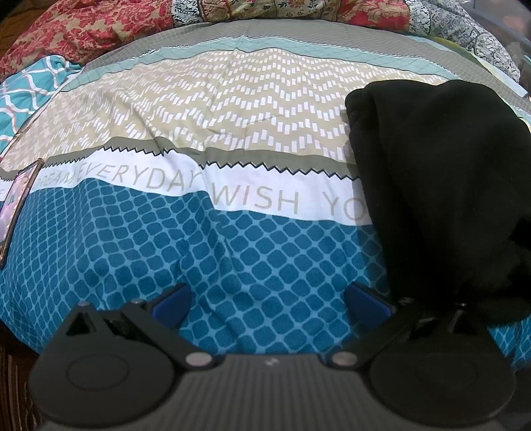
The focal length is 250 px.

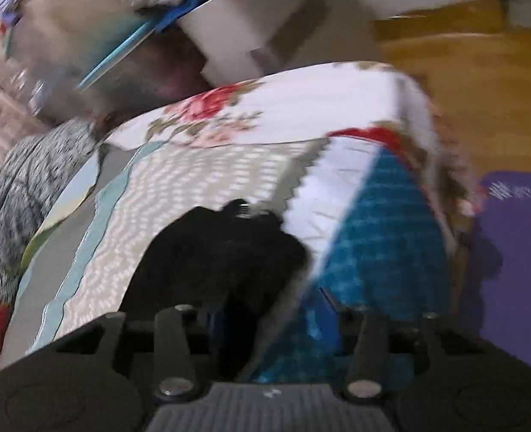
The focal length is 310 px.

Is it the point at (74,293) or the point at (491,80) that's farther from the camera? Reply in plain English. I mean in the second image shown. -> The point at (491,80) sits farther back.
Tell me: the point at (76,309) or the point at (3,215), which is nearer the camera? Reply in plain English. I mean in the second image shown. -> The point at (76,309) is the nearer one.
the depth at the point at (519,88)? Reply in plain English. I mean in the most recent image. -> 75.6 cm.
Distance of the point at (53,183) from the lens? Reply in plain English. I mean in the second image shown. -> The camera is 57.9 cm from the point at (53,183).
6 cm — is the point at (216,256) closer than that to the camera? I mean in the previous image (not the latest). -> No.
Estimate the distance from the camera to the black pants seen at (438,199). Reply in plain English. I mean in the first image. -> I'd estimate 10.0 cm.
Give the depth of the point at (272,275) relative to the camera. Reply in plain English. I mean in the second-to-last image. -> About 13.2 cm.
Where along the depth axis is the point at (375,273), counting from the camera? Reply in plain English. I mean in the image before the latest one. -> About 13.5 cm.
